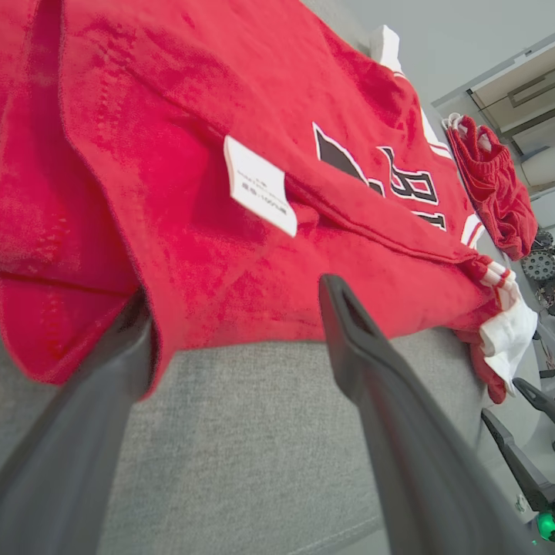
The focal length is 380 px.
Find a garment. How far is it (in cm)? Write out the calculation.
Pixel: (499, 193)
Edges: (462, 115), (527, 254)
Apparent span = sqrt((527 - 462)**2 + (254 - 115)**2) = 153 px
Real span ~ 19.3 cm
Depth = focal length * real span / apparent span = 380 * 19.3 / 153 = 47.9 cm
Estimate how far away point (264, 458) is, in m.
0.147
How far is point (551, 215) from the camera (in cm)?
281.7
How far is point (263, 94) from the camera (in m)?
0.166
